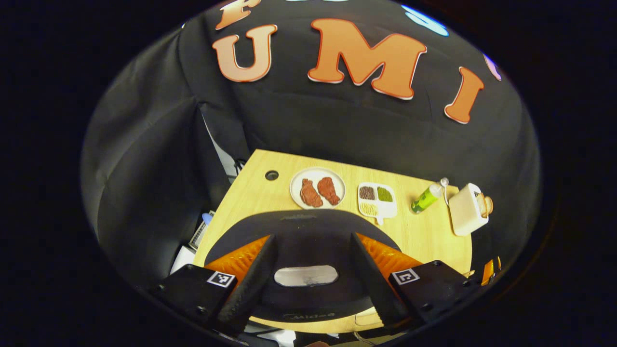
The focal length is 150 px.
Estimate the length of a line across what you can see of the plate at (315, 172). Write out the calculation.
Physical size ≈ 21.4 cm
Edge pixels: (289, 187), (345, 187)
Size in pixels = 345 − 289 = 56 px
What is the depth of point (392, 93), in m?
0.400
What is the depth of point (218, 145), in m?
0.904
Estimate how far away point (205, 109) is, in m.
0.644
